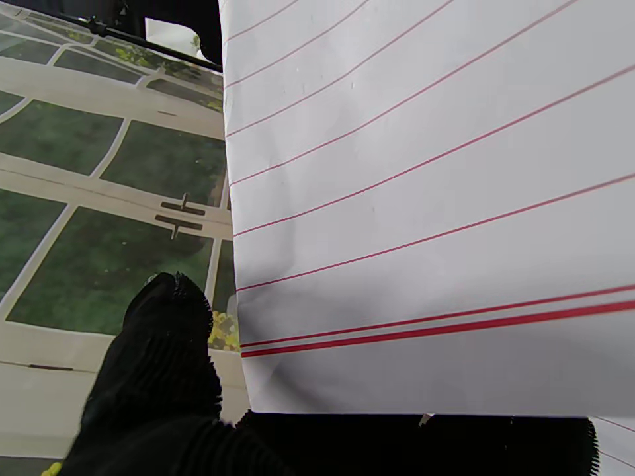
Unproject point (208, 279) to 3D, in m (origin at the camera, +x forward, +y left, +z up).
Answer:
(0.521, 0.155, -0.060)

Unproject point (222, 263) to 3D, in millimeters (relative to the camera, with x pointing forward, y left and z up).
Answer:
(551, 143, -39)

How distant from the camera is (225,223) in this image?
613mm

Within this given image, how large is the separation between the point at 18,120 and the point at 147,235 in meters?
0.320

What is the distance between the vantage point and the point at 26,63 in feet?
2.413

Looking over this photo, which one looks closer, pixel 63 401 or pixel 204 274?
pixel 63 401

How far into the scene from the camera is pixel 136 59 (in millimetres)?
903

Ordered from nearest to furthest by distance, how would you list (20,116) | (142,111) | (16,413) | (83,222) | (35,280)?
(16,413)
(35,280)
(83,222)
(20,116)
(142,111)

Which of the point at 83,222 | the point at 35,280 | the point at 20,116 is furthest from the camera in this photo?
the point at 20,116

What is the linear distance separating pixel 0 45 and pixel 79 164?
40.6 centimetres

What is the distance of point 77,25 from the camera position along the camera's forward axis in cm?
91.9

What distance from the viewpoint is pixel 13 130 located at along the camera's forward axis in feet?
1.953

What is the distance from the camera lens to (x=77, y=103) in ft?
2.301

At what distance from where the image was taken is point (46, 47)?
804mm

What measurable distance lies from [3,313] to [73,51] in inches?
26.75

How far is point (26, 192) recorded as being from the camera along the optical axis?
519 mm

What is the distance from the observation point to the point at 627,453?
15.2 cm

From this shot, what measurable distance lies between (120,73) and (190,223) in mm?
483

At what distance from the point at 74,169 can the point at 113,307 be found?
0.881 ft

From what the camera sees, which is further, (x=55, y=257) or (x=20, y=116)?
(x=20, y=116)

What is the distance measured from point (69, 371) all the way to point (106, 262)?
15.1 cm

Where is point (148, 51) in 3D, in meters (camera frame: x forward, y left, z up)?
(0.954, 0.431, 0.475)
